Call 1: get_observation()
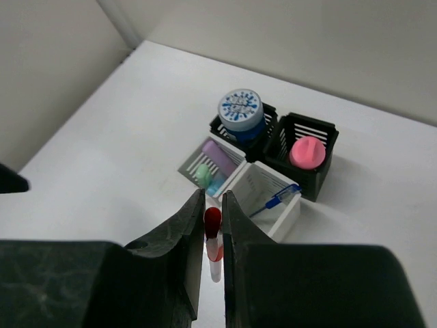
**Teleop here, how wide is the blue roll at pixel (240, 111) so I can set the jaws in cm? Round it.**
Close to 6 cm.

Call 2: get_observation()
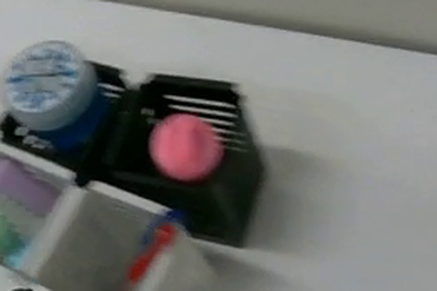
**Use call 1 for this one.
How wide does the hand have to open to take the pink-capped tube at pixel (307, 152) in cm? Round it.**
Something like 4 cm.

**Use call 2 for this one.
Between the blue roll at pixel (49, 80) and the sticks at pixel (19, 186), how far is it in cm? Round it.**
My estimate is 9 cm.

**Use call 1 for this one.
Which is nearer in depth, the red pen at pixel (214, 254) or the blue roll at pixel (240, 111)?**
Closer: the red pen

